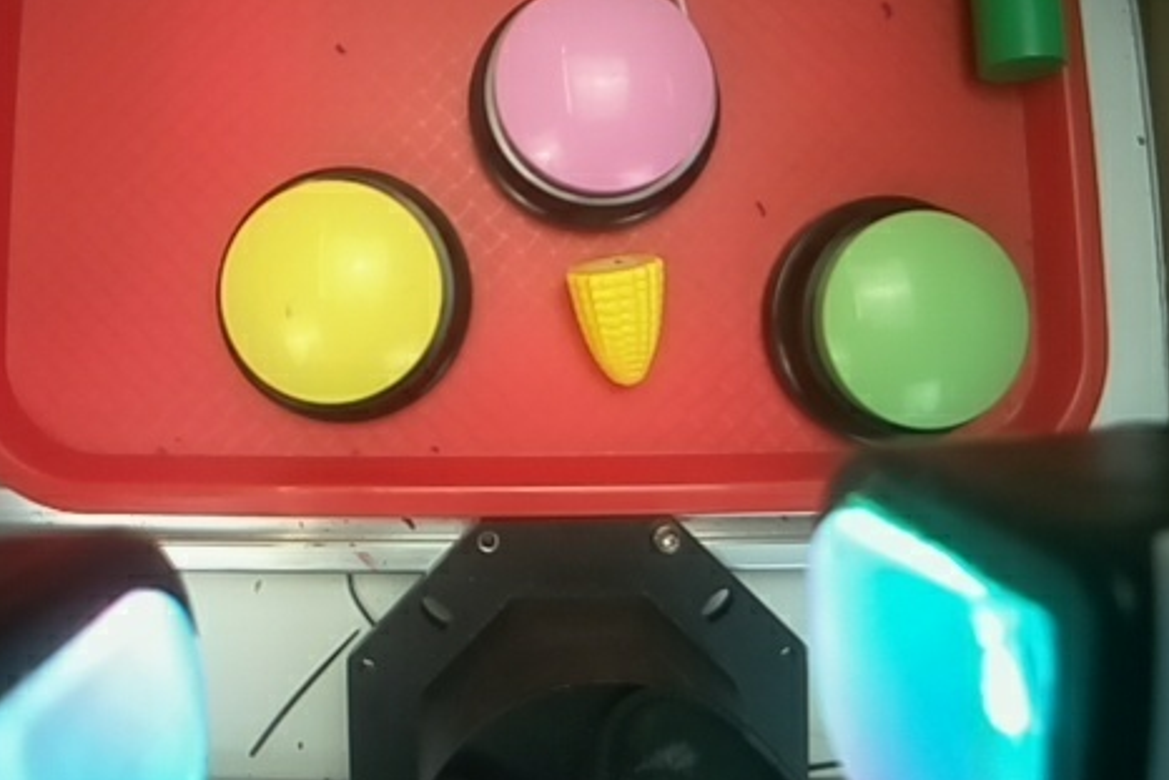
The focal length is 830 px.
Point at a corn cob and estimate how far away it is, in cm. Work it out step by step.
Position in the image: (615, 317)
Endpoints: (615, 257), (615, 384)
Span in the image = 384 - 257 = 127 px
Real span ≈ 4.3 cm
Distance = focal length * real span / span in the image = 830 * 4.3 / 127 = 28.1 cm
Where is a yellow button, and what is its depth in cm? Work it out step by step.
Position in the image: (337, 294)
Endpoints: (219, 292), (447, 292)
Span in the image = 447 - 219 = 228 px
Real span ≈ 7.2 cm
Distance = focal length * real span / span in the image = 830 * 7.2 / 228 = 26.2 cm
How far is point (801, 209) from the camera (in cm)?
29.4
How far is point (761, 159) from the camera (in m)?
0.30
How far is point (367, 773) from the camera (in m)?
0.27
